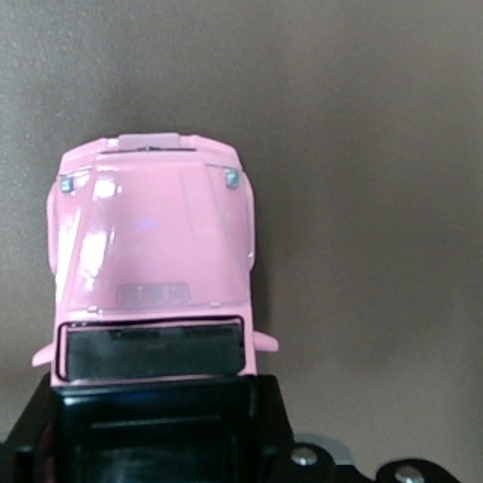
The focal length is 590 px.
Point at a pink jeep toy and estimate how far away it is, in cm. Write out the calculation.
Pixel: (149, 209)
Edges: (142, 134), (157, 379)
Span in the image = sqrt((157 - 142)**2 + (379 - 134)**2) = 245 px
Actual span ~ 5.5 cm
Depth = focal length * actual span / span in the image = 590 * 5.5 / 245 = 13.2 cm
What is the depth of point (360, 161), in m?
0.165
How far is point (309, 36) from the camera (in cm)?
16.1
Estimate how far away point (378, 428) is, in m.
0.173
